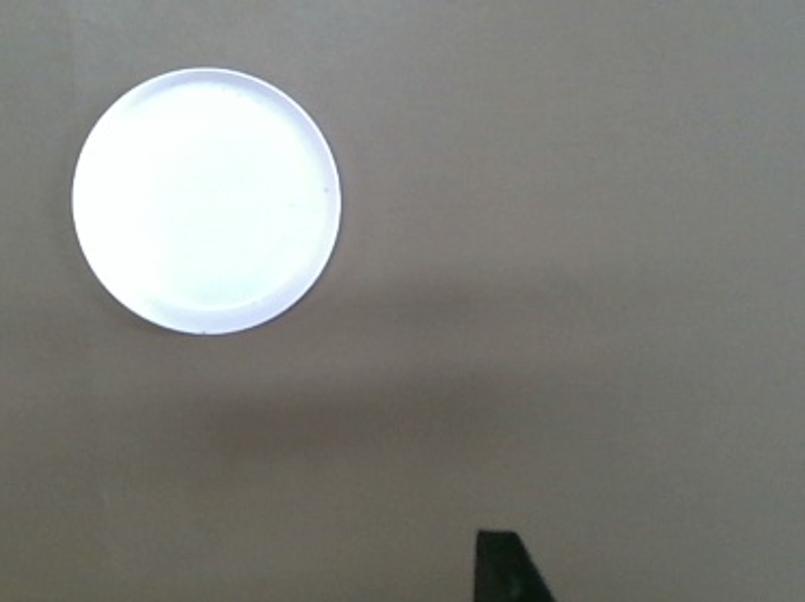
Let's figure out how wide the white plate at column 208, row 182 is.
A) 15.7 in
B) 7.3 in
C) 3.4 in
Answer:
B
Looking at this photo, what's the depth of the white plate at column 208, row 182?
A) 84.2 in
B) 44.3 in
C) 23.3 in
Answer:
C
